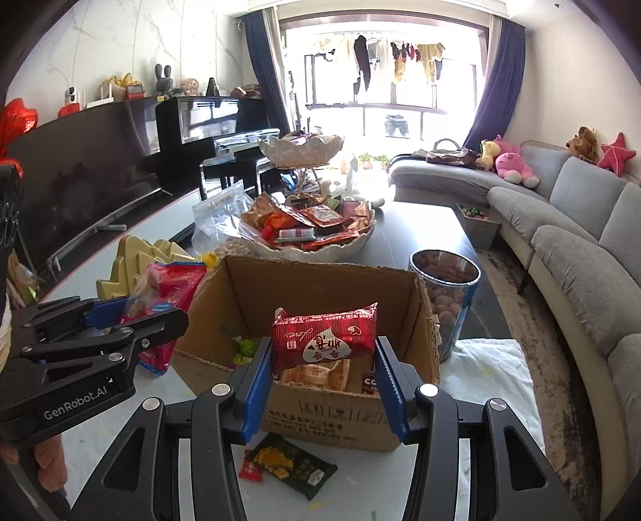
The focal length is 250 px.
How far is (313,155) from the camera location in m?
0.452

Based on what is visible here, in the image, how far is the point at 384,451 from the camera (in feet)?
0.704

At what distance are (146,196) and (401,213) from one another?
1.590 meters

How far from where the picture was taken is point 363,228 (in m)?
0.447

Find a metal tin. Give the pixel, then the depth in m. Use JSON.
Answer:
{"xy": [448, 288], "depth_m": 0.250}

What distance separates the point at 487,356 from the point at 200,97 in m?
2.127

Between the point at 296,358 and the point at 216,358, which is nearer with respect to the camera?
the point at 296,358

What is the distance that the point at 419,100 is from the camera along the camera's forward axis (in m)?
2.857

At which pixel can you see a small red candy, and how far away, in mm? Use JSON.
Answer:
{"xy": [250, 469], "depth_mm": 193}

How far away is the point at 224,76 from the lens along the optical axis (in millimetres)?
1792

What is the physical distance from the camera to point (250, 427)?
6.7 centimetres

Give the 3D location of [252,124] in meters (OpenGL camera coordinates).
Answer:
(-0.748, 1.590, -2.163)

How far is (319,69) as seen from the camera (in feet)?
9.563

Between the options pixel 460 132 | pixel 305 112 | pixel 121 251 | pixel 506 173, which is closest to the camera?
pixel 121 251

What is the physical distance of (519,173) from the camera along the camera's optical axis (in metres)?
1.396

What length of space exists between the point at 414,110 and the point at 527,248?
10.659 ft

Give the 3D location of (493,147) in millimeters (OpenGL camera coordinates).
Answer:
(1575, 1190, -1658)

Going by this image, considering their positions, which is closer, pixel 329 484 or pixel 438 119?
pixel 329 484

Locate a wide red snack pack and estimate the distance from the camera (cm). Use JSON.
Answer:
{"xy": [324, 336], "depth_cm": 10.7}

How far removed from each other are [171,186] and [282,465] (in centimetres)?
186.5

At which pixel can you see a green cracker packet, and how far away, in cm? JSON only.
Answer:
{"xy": [292, 467], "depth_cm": 19.7}
